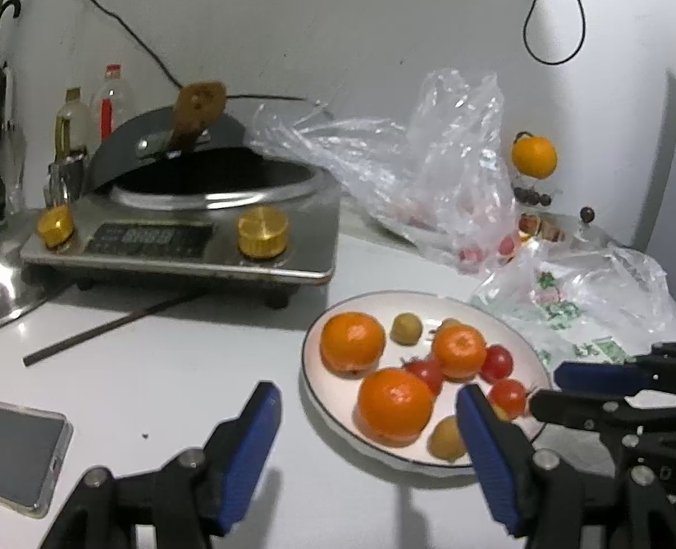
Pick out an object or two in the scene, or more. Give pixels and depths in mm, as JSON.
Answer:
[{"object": "dark chopstick", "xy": [110, 328], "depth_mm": 267}, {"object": "wok", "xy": [206, 171], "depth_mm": 367}]

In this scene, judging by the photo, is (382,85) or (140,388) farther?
(382,85)

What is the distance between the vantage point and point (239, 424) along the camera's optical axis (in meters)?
0.091

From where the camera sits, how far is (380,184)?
0.468 metres

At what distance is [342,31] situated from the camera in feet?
1.874

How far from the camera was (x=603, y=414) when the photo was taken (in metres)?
0.111

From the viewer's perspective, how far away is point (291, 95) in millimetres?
627

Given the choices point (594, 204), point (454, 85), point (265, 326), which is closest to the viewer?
point (265, 326)

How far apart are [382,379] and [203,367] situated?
13.9cm

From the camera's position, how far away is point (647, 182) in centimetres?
73.0

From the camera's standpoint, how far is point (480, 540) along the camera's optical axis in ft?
0.441

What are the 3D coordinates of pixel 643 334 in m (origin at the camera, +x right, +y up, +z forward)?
(0.381, -0.067, 0.310)

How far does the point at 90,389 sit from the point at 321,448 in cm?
17.7

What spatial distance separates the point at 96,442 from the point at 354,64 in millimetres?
706

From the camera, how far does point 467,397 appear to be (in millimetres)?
103

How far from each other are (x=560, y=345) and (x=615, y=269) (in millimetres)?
148

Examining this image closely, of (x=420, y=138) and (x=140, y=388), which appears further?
(x=420, y=138)

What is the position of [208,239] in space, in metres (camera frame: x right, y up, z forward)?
(-0.108, 0.030, 0.276)
